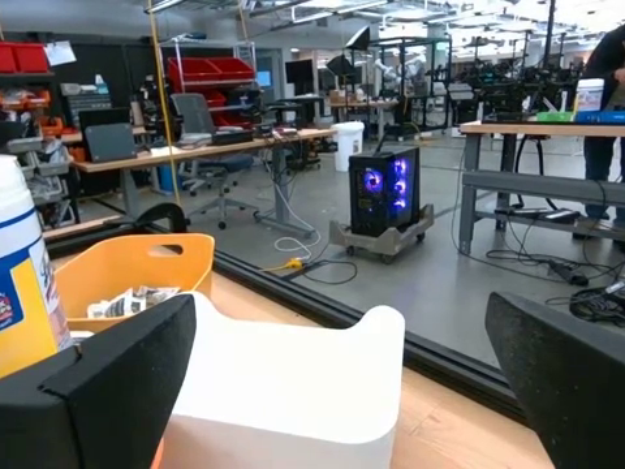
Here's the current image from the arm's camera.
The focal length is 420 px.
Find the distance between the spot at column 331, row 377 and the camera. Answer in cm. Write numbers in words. Twenty-eight centimetres
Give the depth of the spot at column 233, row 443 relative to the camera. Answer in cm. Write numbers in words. Twenty-four centimetres
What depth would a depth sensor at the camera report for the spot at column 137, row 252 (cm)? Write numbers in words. Fifty centimetres
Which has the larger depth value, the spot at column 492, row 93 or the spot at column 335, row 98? The spot at column 335, row 98
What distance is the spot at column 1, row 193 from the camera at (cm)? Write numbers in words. Eighteen centimetres
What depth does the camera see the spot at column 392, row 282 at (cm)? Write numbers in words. Two hundred fifty-two centimetres
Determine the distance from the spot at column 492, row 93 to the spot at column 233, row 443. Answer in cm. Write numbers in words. Two hundred fifty-six centimetres
